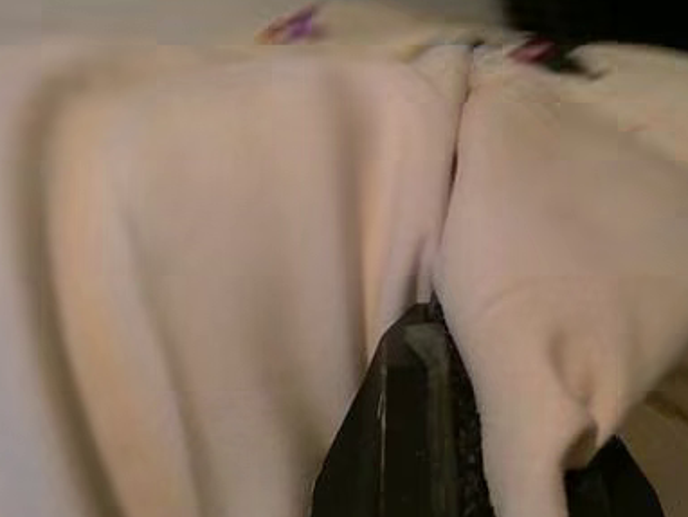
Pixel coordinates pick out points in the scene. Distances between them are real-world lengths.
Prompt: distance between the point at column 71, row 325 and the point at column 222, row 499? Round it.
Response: About 0.03 metres apart.

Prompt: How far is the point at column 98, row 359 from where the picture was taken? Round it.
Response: Close to 0.10 metres.

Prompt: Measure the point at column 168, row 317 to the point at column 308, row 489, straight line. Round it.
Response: roughly 0.03 metres

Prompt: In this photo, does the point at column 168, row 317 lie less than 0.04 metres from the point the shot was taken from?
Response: nope

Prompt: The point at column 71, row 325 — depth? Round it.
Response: Depth: 0.10 metres.

